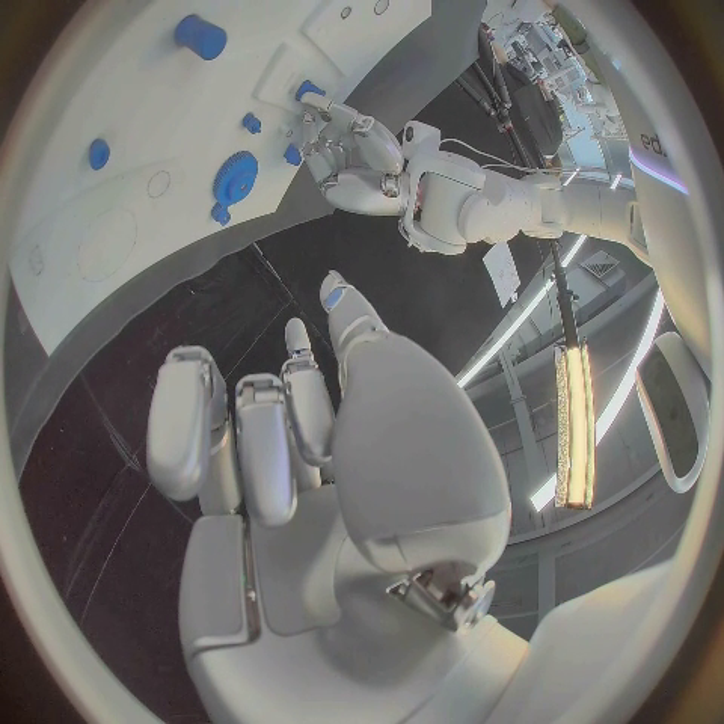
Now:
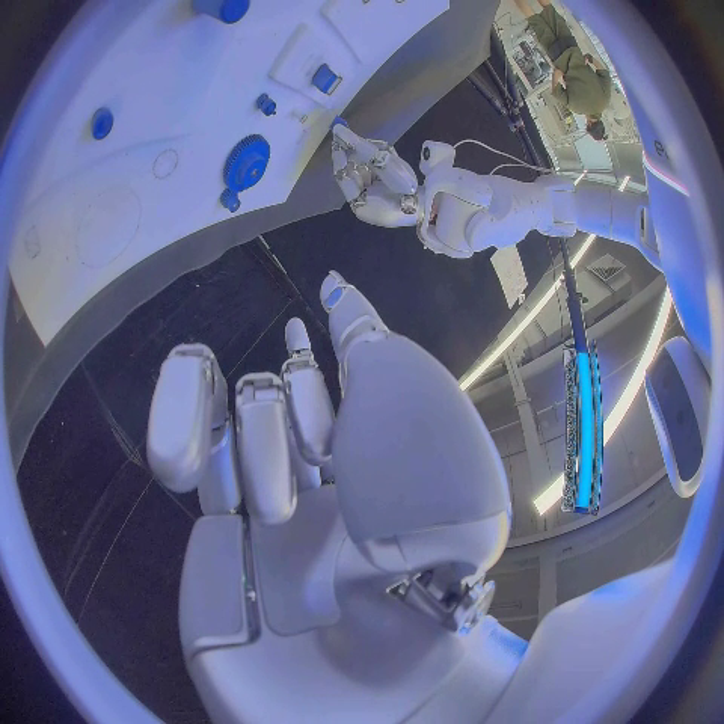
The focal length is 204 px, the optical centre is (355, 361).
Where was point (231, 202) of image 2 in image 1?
[222, 216]
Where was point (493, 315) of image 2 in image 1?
[487, 314]
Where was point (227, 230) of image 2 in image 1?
[219, 240]
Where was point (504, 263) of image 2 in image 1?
[496, 262]
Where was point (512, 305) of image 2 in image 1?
[504, 304]
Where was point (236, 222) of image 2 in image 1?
[227, 233]
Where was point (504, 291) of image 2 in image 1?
[497, 290]
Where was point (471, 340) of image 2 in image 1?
[464, 339]
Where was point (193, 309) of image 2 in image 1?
[189, 316]
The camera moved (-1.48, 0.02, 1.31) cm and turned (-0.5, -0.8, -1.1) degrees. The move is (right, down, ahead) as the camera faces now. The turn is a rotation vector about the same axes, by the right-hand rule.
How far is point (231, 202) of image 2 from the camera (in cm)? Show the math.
Same point in image 1: (222, 216)
Lens distortion: too large to triangulate
Estimated depth ≈ 19.4 cm
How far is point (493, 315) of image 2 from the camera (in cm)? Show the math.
Same point in image 1: (487, 314)
Lens distortion: too large to triangulate
Estimated depth ≈ 108.6 cm
